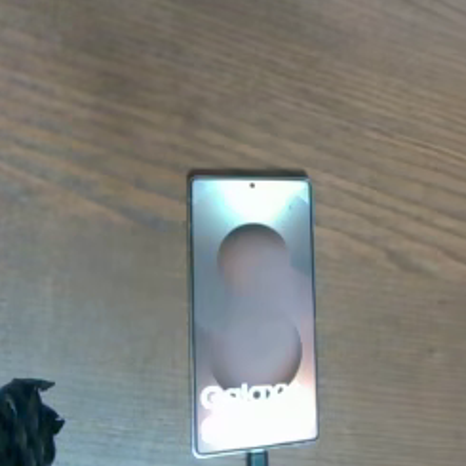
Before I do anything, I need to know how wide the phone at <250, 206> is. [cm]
roughly 7.8 cm
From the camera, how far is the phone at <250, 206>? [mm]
roughly 377 mm
